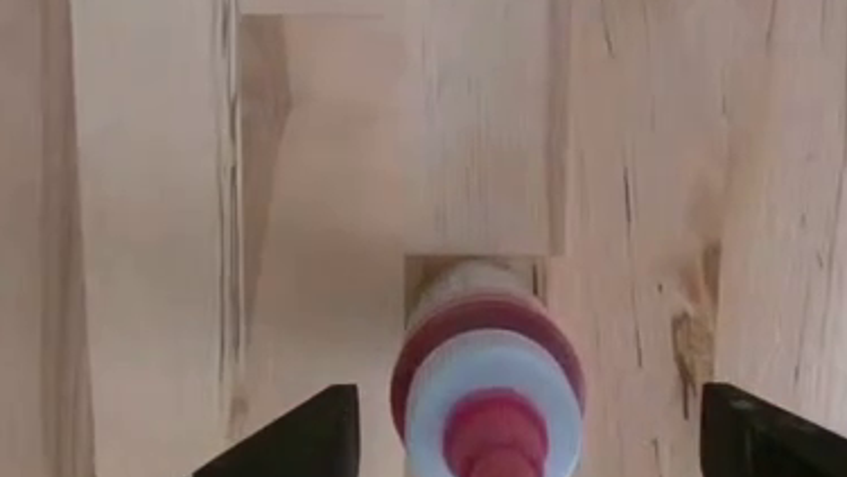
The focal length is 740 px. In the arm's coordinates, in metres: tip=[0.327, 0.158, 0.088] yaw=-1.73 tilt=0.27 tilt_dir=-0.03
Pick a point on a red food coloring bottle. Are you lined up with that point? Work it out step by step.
Red food coloring bottle: at (491, 403)
Where the gripper would land: (540, 412)
Gap right in the image ≈ -0.007 m
Gap up in the image ≈ 0.003 m
Image right, in the arm's axes = (cos(yaw), sin(yaw)) = (cos(-1.73), sin(-1.73)) = (-0.159, -0.987)
Image up, in the arm's axes = (-sin(yaw), cos(yaw)) = (0.987, -0.159)
Move = gap right × image right + gap up × image up = -0.007 × (-0.159, -0.987) + 0.003 × (0.987, -0.159) = (0.004, 0.006) m
New position = tip + move = (0.327, 0.158) + (0.004, 0.006) = (0.331, 0.164) m
Distance to move = √(0.004² + 0.006²) = 0.007 m
Lined up (within 0.02 m)? 0.007 < 0.02, so yes
